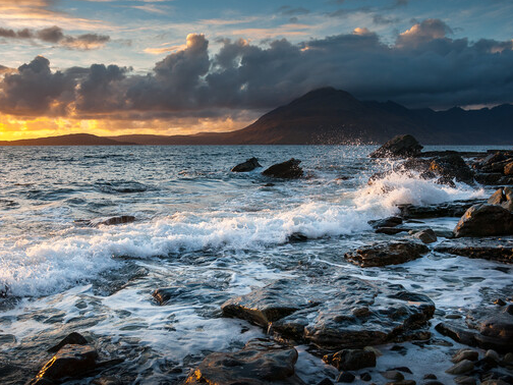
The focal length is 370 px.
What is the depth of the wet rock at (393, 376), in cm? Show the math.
Edges: (382, 375), (404, 375)
Actual size: about 21.3 cm
Size in the image = 404 - 382 = 22 px
Distance = focal length * actual size / size in the image = 370 * 21.3 / 22 = 358.2 cm
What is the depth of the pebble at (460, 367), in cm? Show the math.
Edges: (445, 371), (475, 365)
Actual size: about 30.1 cm
Size in the image = sqrt((475 - 445)^2 + (371 - 365)^2) = 31 px
Distance = focal length * actual size / size in the image = 370 * 30.1 / 31 = 359.3 cm
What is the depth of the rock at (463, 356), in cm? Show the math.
Edges: (452, 357), (479, 354)
Actual size: about 28.5 cm
Size in the image = sqrt((479 - 452)^2 + (357 - 354)^2) = 27 px
Distance = focal length * actual size / size in the image = 370 * 28.5 / 27 = 390.6 cm
